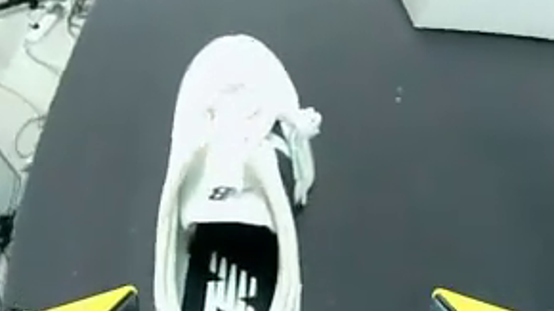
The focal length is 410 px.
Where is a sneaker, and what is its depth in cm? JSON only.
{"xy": [226, 210], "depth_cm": 20.5}
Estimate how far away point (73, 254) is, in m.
0.280
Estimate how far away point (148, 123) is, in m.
0.355
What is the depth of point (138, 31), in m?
0.428
